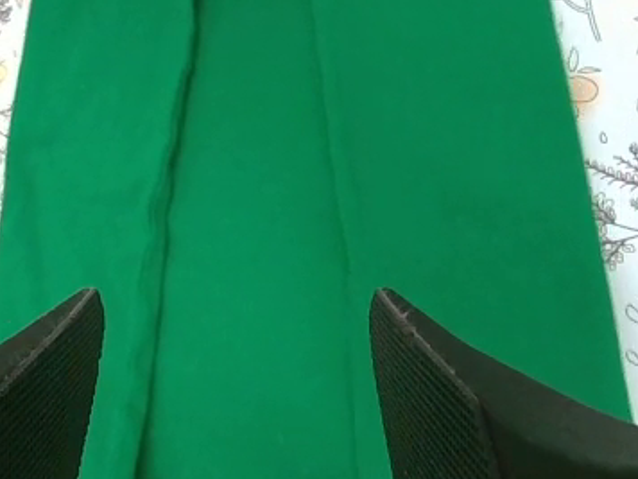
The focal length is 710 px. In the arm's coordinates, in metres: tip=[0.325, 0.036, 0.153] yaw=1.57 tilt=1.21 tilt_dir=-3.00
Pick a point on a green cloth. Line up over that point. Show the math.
Green cloth: at (289, 110)
Where the gripper would land: (368, 370)
Error right in the picture: about -0.027 m
Error up in the picture: about 0.113 m
Picture right, in the arm's axes = (cos(yaw), sin(yaw)) = (cos(1.57), sin(1.57)) = (0.001, 1.000)
Picture up, in the arm's axes = (-sin(yaw), cos(yaw)) = (-1.000, 0.001)
Move = error right * picture right + error up * picture up = -0.027 * (0.001, 1.000) + 0.113 * (-1.000, 0.001) = (-0.113, -0.027) m
New position = tip + move = (0.325, 0.036) + (-0.113, -0.027) = (0.212, 0.009) m
Distance to move = sqrt((-0.113)^2 + (-0.027)^2) = 0.116 m
Lined up before moving (within 0.02 m)? 0.116 >= 0.02, so no
